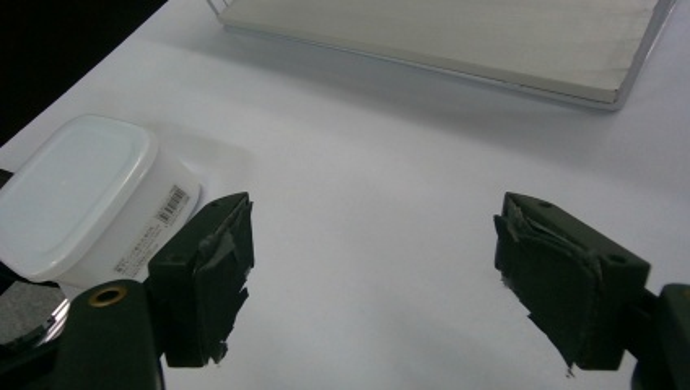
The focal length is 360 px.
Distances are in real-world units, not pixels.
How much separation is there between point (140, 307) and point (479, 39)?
259mm

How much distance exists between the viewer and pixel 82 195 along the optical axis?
0.22 metres

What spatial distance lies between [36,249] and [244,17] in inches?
11.50

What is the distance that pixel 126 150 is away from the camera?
23.2 centimetres

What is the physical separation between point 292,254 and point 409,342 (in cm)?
8.9

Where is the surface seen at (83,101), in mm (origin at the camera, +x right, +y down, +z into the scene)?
(-321, -115, 432)

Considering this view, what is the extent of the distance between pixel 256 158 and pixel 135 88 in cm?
23.0

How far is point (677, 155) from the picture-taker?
18.1 centimetres

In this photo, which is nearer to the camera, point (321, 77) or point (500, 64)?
point (500, 64)

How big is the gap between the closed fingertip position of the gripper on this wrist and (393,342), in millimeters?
97

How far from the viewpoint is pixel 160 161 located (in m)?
0.24

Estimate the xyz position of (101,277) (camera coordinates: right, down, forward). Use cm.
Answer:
(-15.7, 5.3, 22.7)

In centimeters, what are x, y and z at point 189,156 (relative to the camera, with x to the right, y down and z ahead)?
(-13.6, -3.3, 31.0)

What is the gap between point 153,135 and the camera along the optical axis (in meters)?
0.24

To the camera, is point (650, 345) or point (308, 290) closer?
point (650, 345)

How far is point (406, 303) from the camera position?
0.19 meters

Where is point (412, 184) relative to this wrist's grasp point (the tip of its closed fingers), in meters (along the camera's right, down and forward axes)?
(0.034, -0.013, 0.111)

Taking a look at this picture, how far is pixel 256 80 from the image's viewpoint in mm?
336

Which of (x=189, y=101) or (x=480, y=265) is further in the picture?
(x=189, y=101)

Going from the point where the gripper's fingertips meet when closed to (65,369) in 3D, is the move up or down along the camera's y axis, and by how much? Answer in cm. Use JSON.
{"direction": "down", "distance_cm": 1.8}

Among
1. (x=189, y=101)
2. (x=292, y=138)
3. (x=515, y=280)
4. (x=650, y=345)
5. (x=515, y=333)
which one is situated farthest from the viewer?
(x=189, y=101)

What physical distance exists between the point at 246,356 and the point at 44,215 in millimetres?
159

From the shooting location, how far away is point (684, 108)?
0.19 m

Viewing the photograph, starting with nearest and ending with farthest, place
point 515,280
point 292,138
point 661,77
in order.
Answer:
point 515,280, point 661,77, point 292,138

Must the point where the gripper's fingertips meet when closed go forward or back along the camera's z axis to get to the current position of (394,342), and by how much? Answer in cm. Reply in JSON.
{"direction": "forward", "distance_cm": 6.7}

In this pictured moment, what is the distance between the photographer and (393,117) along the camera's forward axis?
0.26m

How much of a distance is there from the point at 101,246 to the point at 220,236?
18.9 cm
